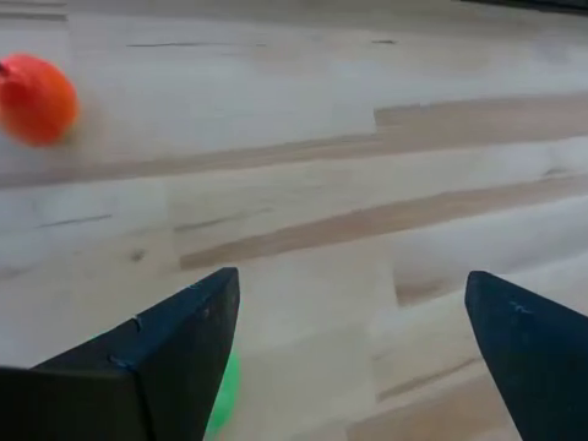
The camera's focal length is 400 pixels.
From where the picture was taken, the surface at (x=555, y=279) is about 27.3 centimetres away.
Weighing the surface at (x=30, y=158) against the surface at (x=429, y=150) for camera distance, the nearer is the surface at (x=30, y=158).
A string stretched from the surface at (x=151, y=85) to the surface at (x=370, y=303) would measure 15.3 centimetres.
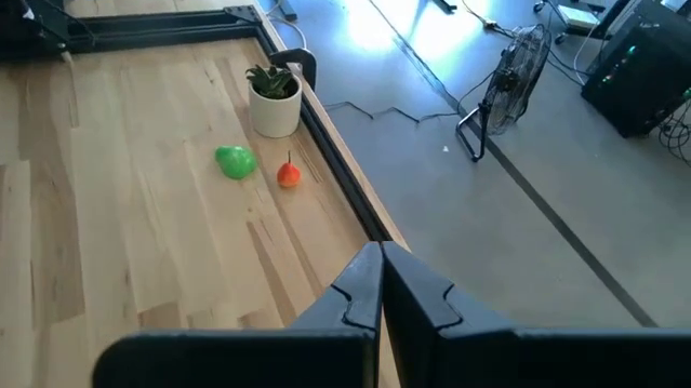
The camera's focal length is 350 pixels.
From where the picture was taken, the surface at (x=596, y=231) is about 172.2 centimetres away.
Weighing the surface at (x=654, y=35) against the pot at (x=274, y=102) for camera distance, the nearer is the pot at (x=274, y=102).
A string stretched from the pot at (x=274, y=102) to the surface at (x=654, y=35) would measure 266.2 centimetres.
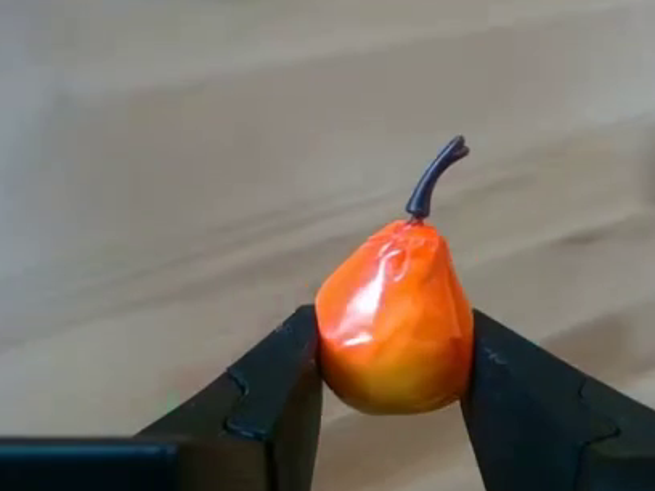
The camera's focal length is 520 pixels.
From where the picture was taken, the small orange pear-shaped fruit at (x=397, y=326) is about 8.3 centimetres away.
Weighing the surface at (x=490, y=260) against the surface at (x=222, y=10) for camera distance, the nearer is the surface at (x=222, y=10).
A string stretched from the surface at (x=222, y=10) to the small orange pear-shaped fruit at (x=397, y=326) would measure 12.6 centimetres.
